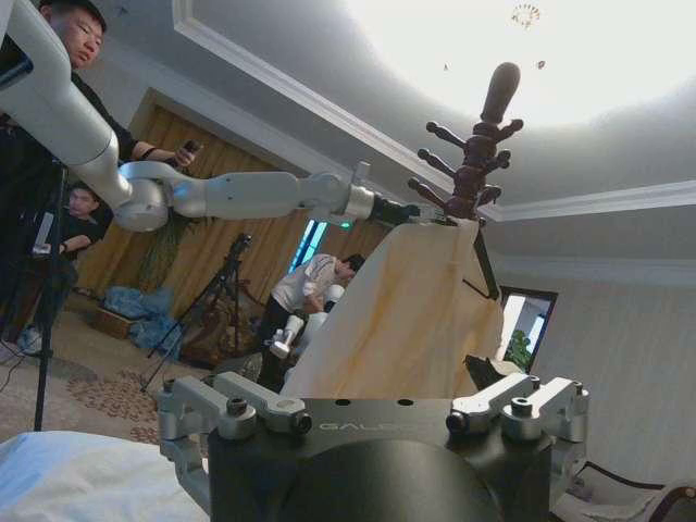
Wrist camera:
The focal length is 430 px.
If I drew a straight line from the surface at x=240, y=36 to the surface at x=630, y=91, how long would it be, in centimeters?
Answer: 270.3 centimeters
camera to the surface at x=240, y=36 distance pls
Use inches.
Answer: 130.2 inches
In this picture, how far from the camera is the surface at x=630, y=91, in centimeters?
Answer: 222.7 centimeters
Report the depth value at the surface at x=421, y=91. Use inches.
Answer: 118.8 inches
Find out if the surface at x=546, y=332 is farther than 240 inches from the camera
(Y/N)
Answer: N
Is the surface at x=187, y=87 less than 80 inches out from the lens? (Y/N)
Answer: N
